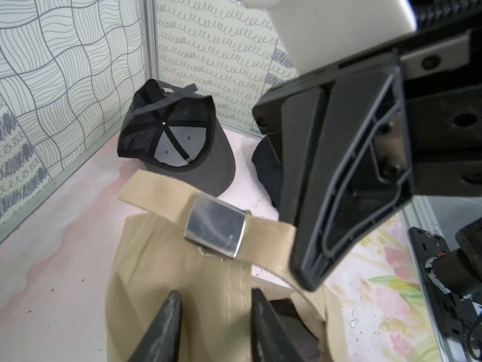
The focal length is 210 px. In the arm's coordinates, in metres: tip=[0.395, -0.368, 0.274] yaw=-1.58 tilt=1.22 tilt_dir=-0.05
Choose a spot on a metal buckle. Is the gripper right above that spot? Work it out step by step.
Metal buckle: at (214, 229)
Spot straight below the gripper: (215, 301)
Error right in the image ≈ -0.004 m
Error up in the image ≈ 0.015 m
Image right, in the arm's axes = (cos(yaw), sin(yaw)) = (cos(-1.58), sin(-1.58)) = (-0.009, -1.000)
Image up, in the arm's axes = (-sin(yaw), cos(yaw)) = (1.000, -0.009)
Move = error right × image right + error up × image up = -0.004 × (-0.009, -1.000) + 0.015 × (1.000, -0.009) = (0.015, 0.004) m
Target = tip + move = (0.395, -0.368) + (0.015, 0.004) = (0.410, -0.364) m
Length of the move = √(0.015² + 0.004²) = 0.016 m
Lined up (within 0.02 m)? 0.016 < 0.02, so yes
